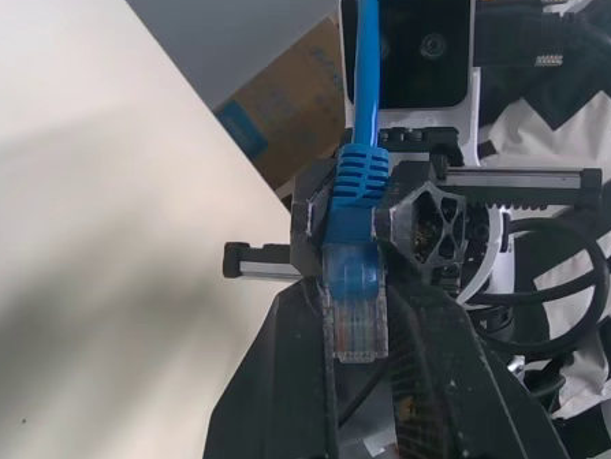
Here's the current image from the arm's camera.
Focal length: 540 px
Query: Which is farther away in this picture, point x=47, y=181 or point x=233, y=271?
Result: Point x=47, y=181
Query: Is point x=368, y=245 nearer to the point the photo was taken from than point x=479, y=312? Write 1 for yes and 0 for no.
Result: 1
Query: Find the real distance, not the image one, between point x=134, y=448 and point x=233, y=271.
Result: 107 mm
